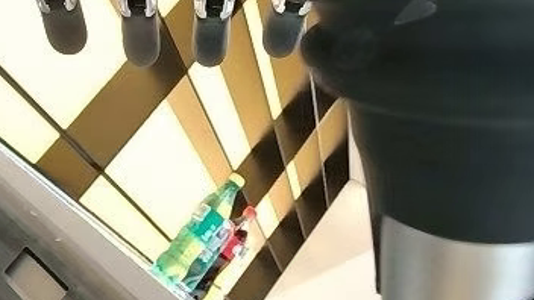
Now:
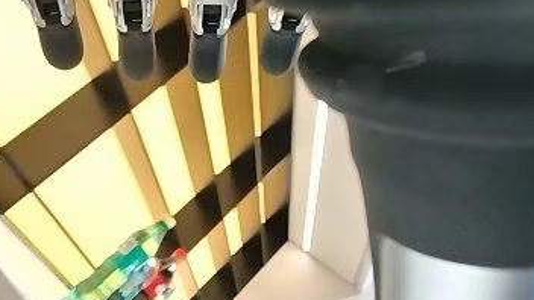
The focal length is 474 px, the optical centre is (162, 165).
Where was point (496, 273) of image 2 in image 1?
on the gripper
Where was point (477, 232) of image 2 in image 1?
on the gripper
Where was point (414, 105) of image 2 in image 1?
on the gripper
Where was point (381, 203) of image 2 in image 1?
on the gripper
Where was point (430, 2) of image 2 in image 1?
on the gripper
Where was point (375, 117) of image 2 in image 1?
on the gripper
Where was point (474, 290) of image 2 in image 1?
on the gripper
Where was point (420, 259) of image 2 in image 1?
on the gripper
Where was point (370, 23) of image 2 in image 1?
on the gripper
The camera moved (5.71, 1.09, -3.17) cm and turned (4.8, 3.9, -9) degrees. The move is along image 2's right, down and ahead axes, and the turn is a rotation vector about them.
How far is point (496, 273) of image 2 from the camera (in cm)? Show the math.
In image 1: it moves with the camera, so can't triangulate
Estimated depth: about 8.0 cm
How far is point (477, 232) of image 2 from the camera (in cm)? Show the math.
In image 1: it moves with the camera, so can't triangulate
Estimated depth: about 7.7 cm
